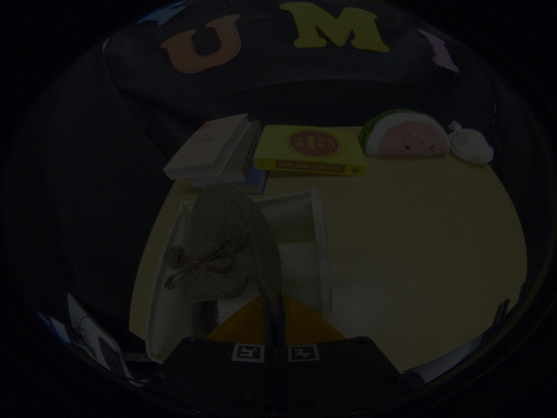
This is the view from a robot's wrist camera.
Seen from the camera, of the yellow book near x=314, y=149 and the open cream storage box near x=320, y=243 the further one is the yellow book.
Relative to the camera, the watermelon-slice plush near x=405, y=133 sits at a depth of 0.37 metres.
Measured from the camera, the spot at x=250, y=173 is 0.45 metres away.
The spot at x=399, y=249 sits 0.29 metres from the camera.
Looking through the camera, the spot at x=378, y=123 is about 0.39 metres away.
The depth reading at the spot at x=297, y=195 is 0.21 metres.
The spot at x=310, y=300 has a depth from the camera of 0.26 metres.
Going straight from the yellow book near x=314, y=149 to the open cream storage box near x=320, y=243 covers 0.33 metres.
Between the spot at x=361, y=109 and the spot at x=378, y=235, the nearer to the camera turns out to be the spot at x=378, y=235.
